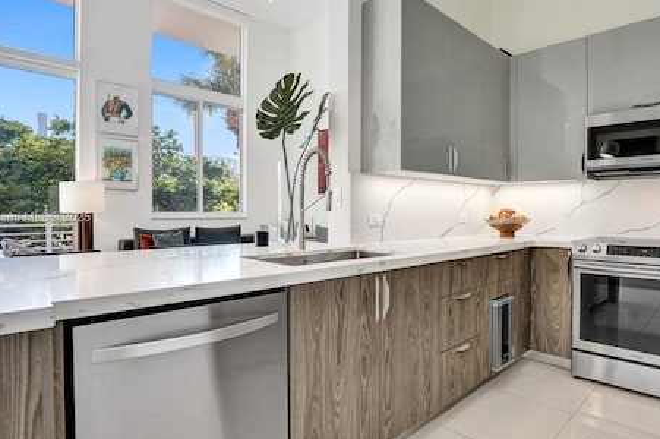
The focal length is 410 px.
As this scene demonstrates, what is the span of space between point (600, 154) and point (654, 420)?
1.60 metres

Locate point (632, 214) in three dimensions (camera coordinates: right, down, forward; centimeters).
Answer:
(217, -4, 276)

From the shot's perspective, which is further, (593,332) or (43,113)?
(43,113)

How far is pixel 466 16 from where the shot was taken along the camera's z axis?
10.7ft

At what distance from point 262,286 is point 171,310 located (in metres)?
0.27

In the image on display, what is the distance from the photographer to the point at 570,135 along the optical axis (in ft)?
9.10

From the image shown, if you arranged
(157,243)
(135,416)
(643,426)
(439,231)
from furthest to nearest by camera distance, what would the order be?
(157,243) → (439,231) → (643,426) → (135,416)

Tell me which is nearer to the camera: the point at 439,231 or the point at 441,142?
the point at 441,142

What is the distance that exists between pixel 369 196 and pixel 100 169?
4061mm

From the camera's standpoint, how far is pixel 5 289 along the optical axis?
3.78ft

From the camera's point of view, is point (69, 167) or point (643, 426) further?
point (69, 167)

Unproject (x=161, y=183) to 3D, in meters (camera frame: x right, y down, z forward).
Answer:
(-2.21, -0.48, 5.81)

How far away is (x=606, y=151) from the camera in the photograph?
2.56 m

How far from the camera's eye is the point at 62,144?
512cm

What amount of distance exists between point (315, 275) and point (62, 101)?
498 centimetres

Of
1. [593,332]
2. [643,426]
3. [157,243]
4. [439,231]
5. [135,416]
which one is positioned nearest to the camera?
[135,416]

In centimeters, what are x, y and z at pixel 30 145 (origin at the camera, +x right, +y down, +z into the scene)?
(-328, -82, 495)

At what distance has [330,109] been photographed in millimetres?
2424

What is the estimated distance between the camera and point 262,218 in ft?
21.8

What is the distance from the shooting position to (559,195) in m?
3.13

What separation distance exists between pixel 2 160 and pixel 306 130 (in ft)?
11.6

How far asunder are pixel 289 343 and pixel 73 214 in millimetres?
4662

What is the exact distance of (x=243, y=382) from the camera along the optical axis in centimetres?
129
